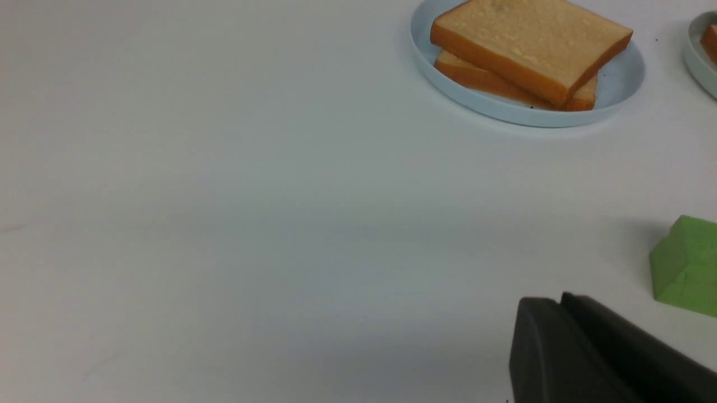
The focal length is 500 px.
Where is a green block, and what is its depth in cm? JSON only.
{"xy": [686, 265], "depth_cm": 24.3}
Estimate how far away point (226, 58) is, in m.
0.377
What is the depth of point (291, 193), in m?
0.291
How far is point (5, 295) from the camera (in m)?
0.233
